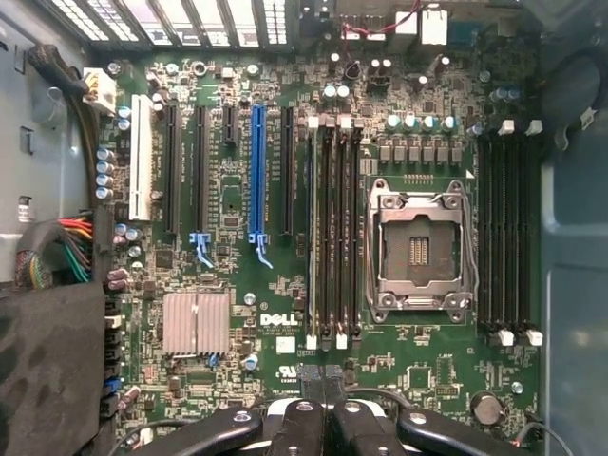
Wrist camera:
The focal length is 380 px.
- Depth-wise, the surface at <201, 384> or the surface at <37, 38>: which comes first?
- I'd say the surface at <37, 38>.
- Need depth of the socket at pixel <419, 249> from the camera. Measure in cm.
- Depth: 27.1 centimetres.
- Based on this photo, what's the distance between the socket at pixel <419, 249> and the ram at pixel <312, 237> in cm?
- Estimated: 7.9 centimetres.
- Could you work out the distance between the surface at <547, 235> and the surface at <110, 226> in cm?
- Just about 31.4 centimetres.
